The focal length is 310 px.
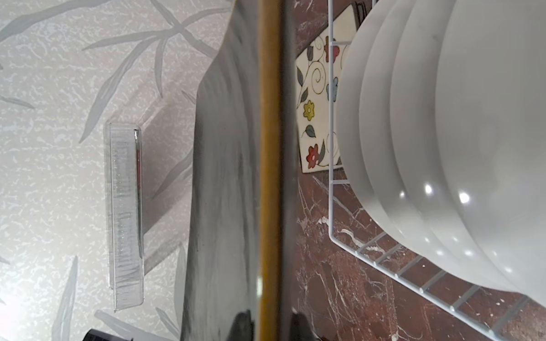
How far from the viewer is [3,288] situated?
2.118ft

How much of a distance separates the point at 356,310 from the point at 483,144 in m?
0.459

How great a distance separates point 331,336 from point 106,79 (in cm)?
69.1

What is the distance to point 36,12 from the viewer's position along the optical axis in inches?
23.95

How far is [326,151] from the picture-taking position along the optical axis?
1.716 ft

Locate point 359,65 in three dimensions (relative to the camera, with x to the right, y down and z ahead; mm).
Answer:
(51, -58, 179)

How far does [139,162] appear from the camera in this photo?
2.037ft

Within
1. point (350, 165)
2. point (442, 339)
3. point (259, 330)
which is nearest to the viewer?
point (259, 330)

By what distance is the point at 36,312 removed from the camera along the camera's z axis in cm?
67.3

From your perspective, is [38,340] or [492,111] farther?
[38,340]

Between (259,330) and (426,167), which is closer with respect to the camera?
(259,330)

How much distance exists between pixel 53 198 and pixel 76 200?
0.144ft

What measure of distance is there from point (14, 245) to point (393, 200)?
2.555ft

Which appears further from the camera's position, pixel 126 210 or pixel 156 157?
pixel 156 157

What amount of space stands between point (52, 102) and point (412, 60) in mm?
734

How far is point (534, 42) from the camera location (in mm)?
113

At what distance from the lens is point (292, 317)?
91 mm

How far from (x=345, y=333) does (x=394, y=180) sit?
1.548 ft

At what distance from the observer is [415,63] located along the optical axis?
0.480 feet

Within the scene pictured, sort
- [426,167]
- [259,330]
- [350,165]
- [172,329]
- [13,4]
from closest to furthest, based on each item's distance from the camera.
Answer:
[259,330] → [426,167] → [350,165] → [13,4] → [172,329]

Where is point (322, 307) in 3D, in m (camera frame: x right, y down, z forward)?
(0.097, 0.253, 0.633)

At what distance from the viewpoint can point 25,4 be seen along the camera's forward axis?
0.600 meters

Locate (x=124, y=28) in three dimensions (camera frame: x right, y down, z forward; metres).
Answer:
(-0.337, -0.303, 0.672)
